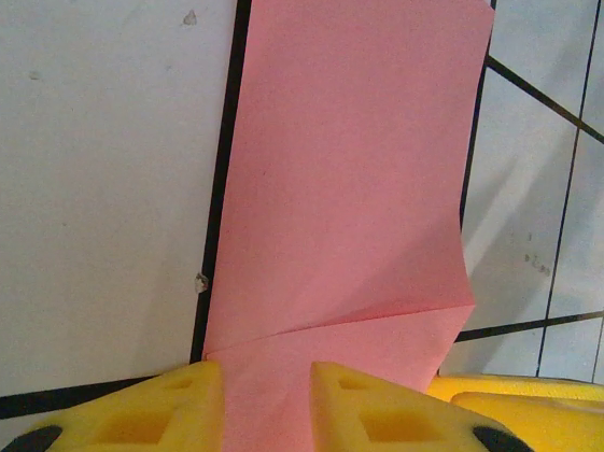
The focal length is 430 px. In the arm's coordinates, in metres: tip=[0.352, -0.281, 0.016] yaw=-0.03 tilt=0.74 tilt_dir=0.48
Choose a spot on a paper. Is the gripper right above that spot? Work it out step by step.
Paper: pixel (341, 234)
Going straight down, the gripper lands at: (246, 371)
Gap right in the picture ≈ 0.030 m
Gap up in the picture ≈ 0.030 m
Picture right, in the arm's axes = (cos(yaw), sin(yaw)) = (cos(-0.03), sin(-0.03)) = (1.000, -0.030)
Picture up, in the arm's axes = (-sin(yaw), cos(yaw)) = (0.030, 1.000)
Move = gap right × picture right + gap up × picture up = 0.030 × (1.000, -0.030) + 0.030 × (0.030, 1.000) = (0.031, 0.029) m
Target = tip + move = (0.352, -0.281) + (0.031, 0.029) = (0.383, -0.252) m
Distance to move = √(0.031² + 0.029²) = 0.042 m
Lined up (within 0.02 m)? 0.042 ≥ 0.02, so no
